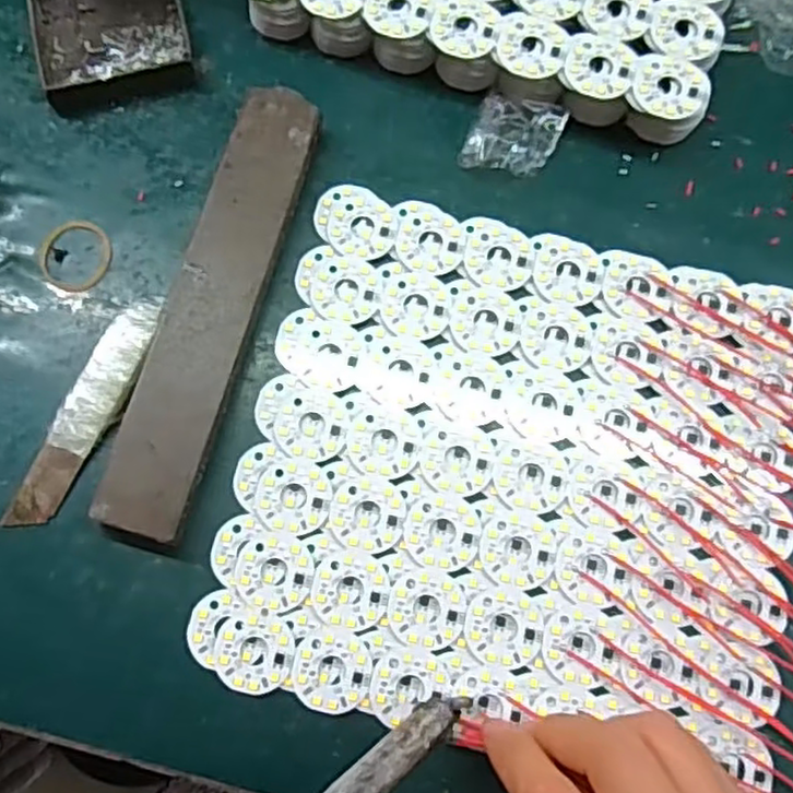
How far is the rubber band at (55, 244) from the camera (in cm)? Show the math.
Endpoints: (37, 257), (113, 257)
Physical span ≈ 3.3 cm
Apparent span = 113 - 37 = 76 px
Focal length ≈ 750 px
Distance from the camera = focal length · physical span / apparent span = 750 · 3.3 / 76 = 32.6 cm
